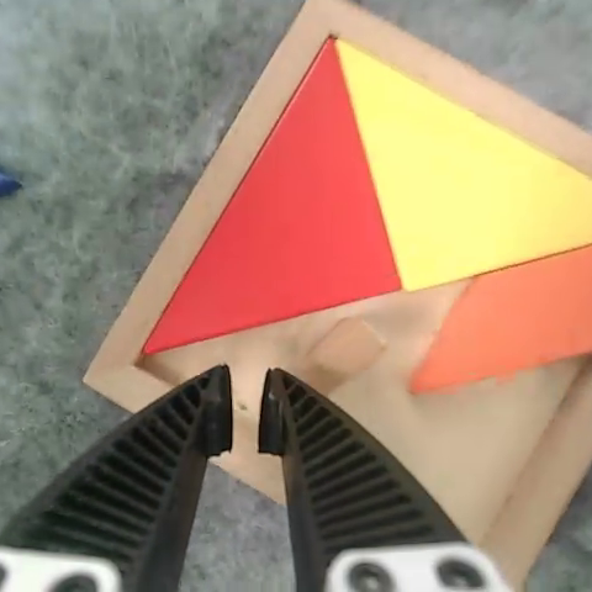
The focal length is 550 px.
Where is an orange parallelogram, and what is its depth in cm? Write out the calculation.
Position in the image: (538, 313)
Edges: (521, 265), (547, 362)
Span in the image = √((547 − 521)² + (362 − 265)²) = 100 px
Real span ≈ 2.5 cm
Depth = focal length × real span / span in the image = 550 × 2.5 / 100 = 13.8 cm
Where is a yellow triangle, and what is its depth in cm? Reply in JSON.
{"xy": [470, 186], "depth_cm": 14.5}
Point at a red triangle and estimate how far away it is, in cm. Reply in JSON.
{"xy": [285, 246], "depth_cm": 14.5}
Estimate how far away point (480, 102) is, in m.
0.147
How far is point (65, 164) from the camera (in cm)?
15.7
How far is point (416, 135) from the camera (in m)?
0.146
